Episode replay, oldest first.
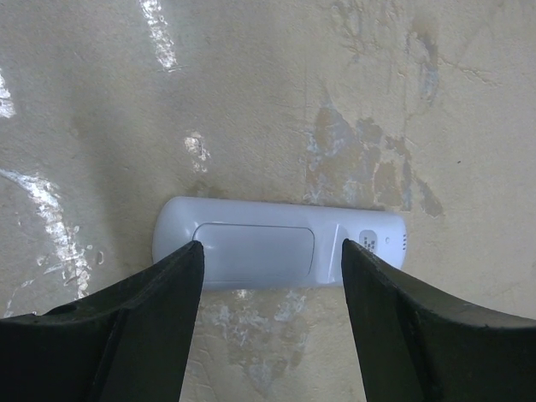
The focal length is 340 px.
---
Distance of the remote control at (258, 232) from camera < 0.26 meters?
Yes
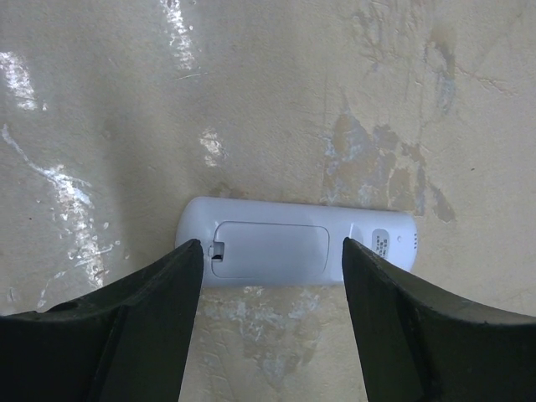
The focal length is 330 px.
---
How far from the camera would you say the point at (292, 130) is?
Approx. 0.182 meters
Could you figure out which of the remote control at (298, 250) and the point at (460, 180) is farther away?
The point at (460, 180)
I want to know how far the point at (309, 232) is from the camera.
Approx. 0.173 meters
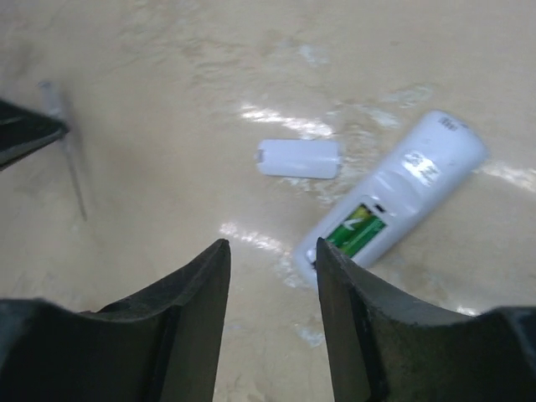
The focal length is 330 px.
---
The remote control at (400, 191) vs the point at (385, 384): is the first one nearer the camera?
No
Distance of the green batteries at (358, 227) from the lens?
Approx. 0.214 meters
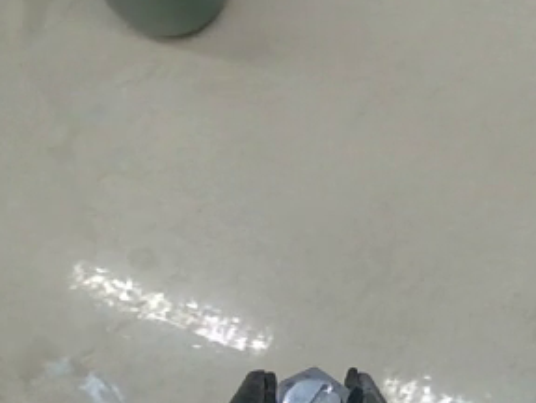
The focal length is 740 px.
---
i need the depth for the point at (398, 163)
Approx. 0.320 meters
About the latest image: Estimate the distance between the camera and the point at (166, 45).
Approx. 0.363 meters
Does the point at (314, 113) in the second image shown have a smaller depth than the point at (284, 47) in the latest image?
Yes
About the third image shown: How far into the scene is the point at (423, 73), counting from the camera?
Approx. 0.215 meters
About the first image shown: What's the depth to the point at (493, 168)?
Approx. 0.244 meters
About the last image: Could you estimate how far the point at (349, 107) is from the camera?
Approx. 0.334 meters
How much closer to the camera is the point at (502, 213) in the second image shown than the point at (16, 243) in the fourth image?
0.096 meters
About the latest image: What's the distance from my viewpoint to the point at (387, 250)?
Approx. 0.308 meters
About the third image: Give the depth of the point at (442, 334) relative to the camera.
Approx. 0.042 meters
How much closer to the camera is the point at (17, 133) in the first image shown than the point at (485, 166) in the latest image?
0.172 meters
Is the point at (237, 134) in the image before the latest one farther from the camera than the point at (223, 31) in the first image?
Yes
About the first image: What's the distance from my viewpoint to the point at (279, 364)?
Approx. 0.199 meters
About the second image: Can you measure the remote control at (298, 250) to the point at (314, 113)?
Approx. 0.076 meters
